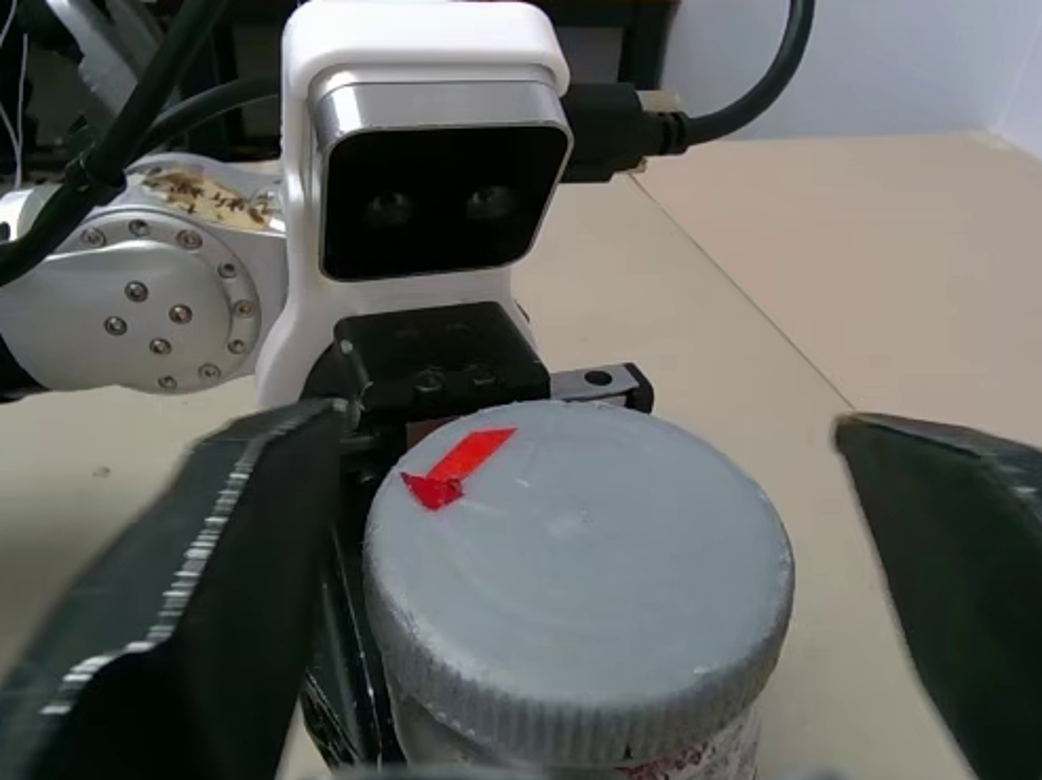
depth reading for the ribbed grey lid @ (576, 563):
88 millimetres
